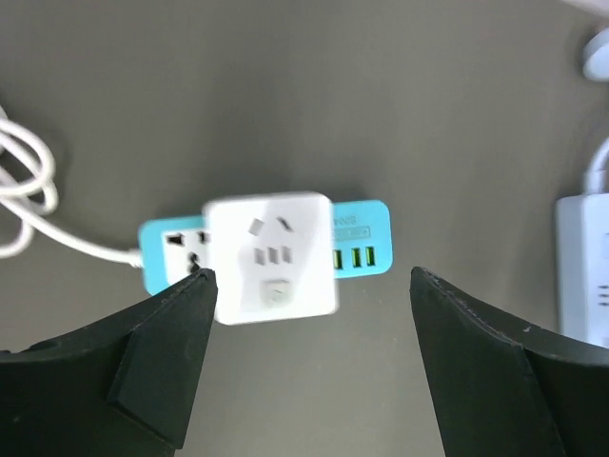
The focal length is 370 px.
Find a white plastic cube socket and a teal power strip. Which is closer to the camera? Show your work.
White plastic cube socket: at (269, 249), depth ≈ 17.5 cm
Teal power strip: at (363, 223), depth ≈ 24.1 cm
Comparison: 17.5 < 24.1
Closer: white plastic cube socket
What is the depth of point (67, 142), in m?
0.249
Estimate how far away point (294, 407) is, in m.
0.275
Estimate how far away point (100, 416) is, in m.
0.070
